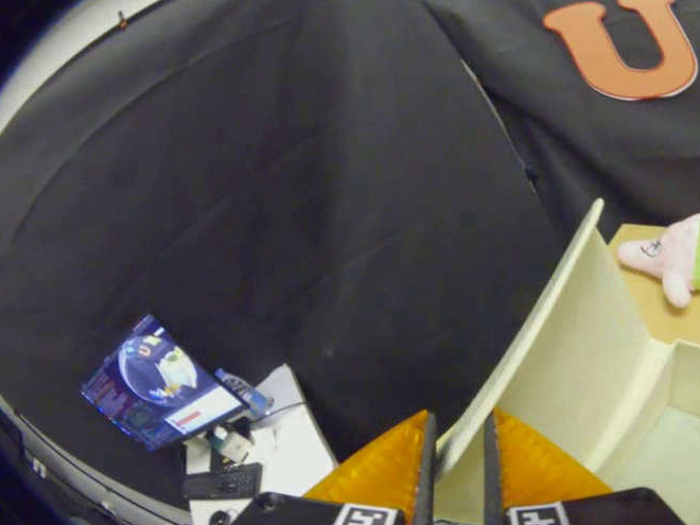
Guess how far the spot at pixel (270, 377) is from the lens. Reply in plain English. I'd estimate 103.4 centimetres.
Guess how far the spot at pixel (521, 220) is from the lens. Reply in plain English. Roughly 94.2 centimetres.
What is the distance between the camera and the spot at pixel (252, 85)? Reply in plain English. 79.6 centimetres or so.
